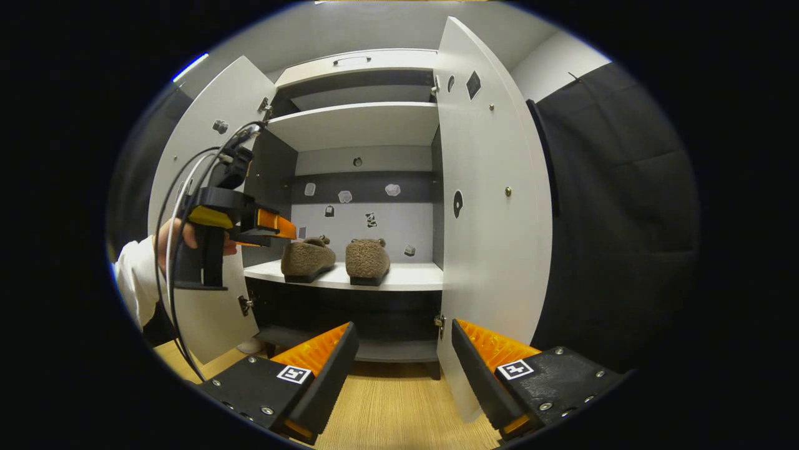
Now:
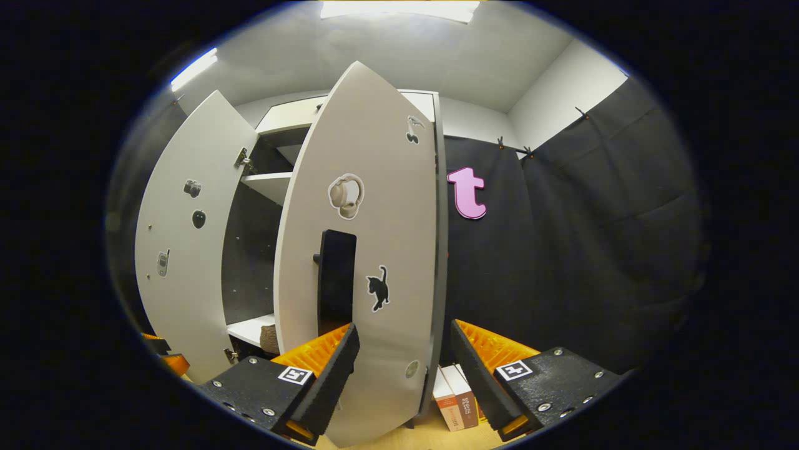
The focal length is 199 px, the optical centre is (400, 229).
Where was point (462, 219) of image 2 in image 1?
hidden
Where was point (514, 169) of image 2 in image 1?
hidden
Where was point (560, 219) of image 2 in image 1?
[561, 163]
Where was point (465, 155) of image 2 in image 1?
hidden
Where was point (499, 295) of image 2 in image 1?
hidden
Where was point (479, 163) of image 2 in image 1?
hidden
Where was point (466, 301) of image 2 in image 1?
hidden
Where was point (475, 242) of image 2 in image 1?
hidden
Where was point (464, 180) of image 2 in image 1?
hidden
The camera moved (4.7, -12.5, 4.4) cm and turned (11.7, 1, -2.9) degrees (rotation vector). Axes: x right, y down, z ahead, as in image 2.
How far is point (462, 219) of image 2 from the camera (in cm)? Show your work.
Same point in image 1: hidden, so can't triangulate
Estimated depth ≈ 88.9 cm
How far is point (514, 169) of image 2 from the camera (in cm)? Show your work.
Same point in image 1: hidden, so can't triangulate
Estimated depth ≈ 96.2 cm
